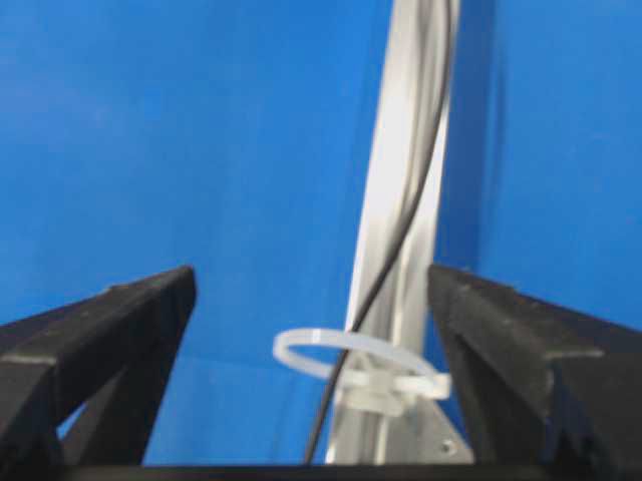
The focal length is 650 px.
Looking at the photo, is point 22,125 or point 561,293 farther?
point 22,125

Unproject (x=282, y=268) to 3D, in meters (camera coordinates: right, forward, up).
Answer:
(-0.015, 0.283, -0.008)

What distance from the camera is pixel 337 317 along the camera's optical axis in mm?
273

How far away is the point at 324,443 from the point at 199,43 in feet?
0.676

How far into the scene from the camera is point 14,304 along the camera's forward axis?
28.2 cm

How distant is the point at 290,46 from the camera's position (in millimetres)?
327

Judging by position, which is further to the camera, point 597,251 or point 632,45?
point 632,45

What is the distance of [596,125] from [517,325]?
0.767 ft

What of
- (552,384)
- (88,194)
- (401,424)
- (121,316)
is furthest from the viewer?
(88,194)

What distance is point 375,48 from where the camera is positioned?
0.323 m

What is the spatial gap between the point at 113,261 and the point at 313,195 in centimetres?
9.3

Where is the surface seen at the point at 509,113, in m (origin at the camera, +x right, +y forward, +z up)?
(0.090, 0.306, 0.064)

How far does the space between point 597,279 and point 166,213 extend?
19.0 centimetres

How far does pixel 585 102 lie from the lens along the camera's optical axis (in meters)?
0.306

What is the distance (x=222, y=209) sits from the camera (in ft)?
0.968

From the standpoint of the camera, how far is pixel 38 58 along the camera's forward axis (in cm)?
33.3

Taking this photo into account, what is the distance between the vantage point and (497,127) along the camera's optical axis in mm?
304

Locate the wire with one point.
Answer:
(401, 241)
